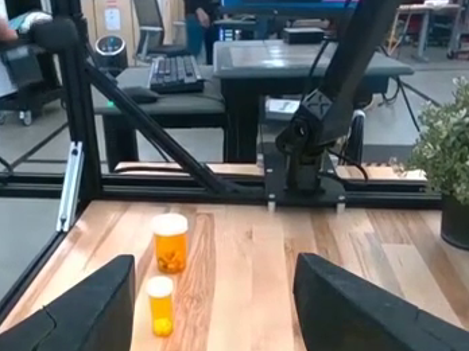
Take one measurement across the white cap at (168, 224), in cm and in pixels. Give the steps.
Physical size ~ 4.2 cm
Edges: (152, 224), (186, 224)
Size in pixels = 186 - 152 = 34 px
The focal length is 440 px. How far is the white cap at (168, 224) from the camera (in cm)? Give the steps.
Distance = focal length * physical size / size in pixels = 440 * 4.2 / 34 = 54.4 cm
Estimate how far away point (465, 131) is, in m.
0.496
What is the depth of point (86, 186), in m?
0.751
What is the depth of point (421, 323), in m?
0.069
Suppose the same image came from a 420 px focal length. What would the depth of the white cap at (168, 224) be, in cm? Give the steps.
Distance = focal length * physical size / size in pixels = 420 * 4.2 / 34 = 51.9 cm
